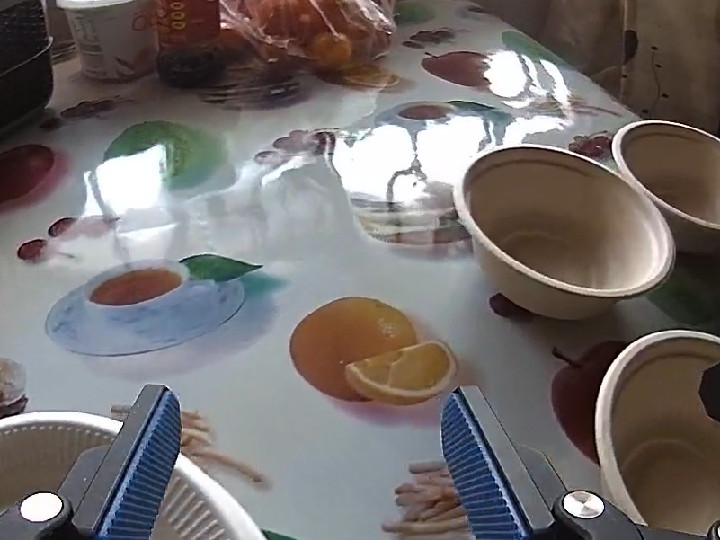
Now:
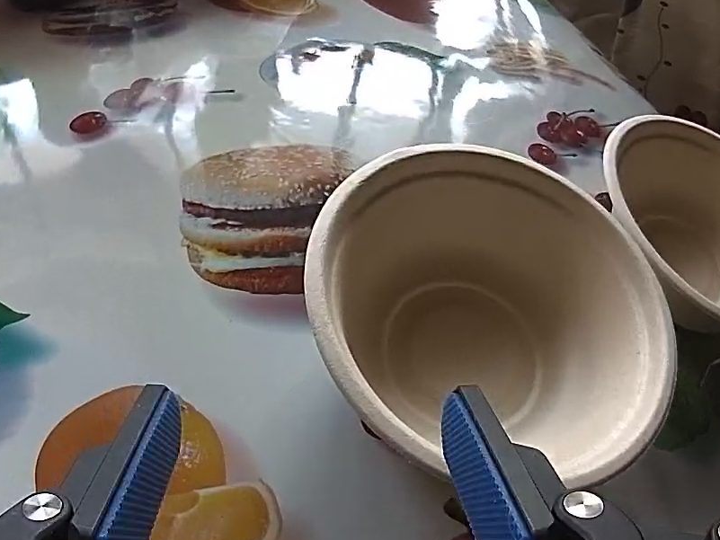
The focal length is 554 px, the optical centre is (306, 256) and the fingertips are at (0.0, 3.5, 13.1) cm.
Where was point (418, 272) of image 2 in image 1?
[507, 226]
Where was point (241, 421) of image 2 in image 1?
[422, 310]
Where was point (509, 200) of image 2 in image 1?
[558, 175]
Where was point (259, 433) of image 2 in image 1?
[435, 315]
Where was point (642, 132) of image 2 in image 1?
[641, 131]
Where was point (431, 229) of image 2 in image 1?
[513, 197]
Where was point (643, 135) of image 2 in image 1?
[642, 133]
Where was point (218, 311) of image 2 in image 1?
[392, 254]
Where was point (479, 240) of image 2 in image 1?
[543, 202]
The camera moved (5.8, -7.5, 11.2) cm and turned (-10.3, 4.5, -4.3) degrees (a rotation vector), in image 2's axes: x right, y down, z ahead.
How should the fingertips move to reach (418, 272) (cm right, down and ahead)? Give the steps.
Same point in image 1: (507, 226)
Lens distortion: small
Without the rotation = (507, 226) rotated by (10.3, -4.5, 4.3) degrees = (468, 140)
Parallax in y = 140 - 272 = -132 px
Pixels from centre = 140 - 256 = -116 px
Depth = (focal length × move down - pixels from centre × move ahead) / parallax = (554 × (-7.5) - (-116) × 11.2) / (-132) = (-4155 - (-1299.2)) / (-132) = -2855.8 / (-132) = 21.6 cm
Right of the camera = (x - centre x) × depth / focal length = (418 - 306) × 21.6 / 554 = 4.4 cm
Down from the camera = (y - centre y) × depth / focal length = (272 - 256) × 21.6 / 554 = 0.6 cm
From the fingertips = (right, down, depth) - fingertips = (4.4, 0.6, 21.6) - (0.0, 3.5, 13.1) = (4.4, -2.9, 8.5) cm
Between the fingers? no
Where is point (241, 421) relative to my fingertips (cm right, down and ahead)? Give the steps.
Same point in image 1: (422, 310)
Lens distortion: small
Without the rotation = (422, 310) rotated by (10.3, -4.5, 4.3) degrees = (376, 217)
Parallax in y = 217 - 421 = -204 px
Pixels from centre = 217 - 256 = -39 px
Depth = (focal length × move down - pixels from centre × move ahead) / parallax = (554 × (-7.5) - (-39) × 11.2) / (-204) = (-4155 - (-436.8)) / (-204) = -3718.2 / (-204) = 18.2 cm
Right of the camera ≈ -2.2 cm
Down from the camera ≈ 5.6 cm
From the fingertips = (right, down, depth) - fingertips = (-2.2, 5.6, 18.2) - (0.0, 3.5, 13.1) = (-2.2, 2.1, 5.1) cm
Between the fingers? no
